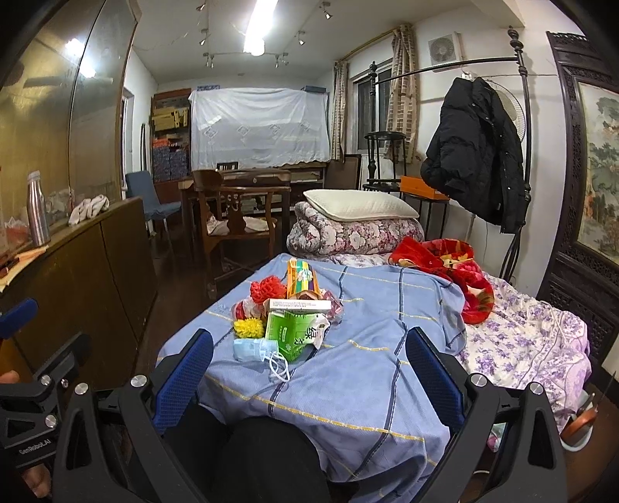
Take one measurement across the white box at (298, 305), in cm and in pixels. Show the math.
Actual span: about 10.2 cm
Edges: (269, 305), (332, 307)
Span in the image = sqrt((332 - 269)^2 + (307 - 305)^2) = 63 px
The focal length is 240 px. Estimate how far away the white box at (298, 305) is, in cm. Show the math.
Distance = focal length * actual span / span in the image = 240 * 10.2 / 63 = 38.9 cm
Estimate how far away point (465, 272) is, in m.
0.885
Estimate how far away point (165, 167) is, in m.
2.686
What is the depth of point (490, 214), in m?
0.922
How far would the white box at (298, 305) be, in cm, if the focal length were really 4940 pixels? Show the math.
Distance = focal length * actual span / span in the image = 4940 * 10.2 / 63 = 799.8 cm
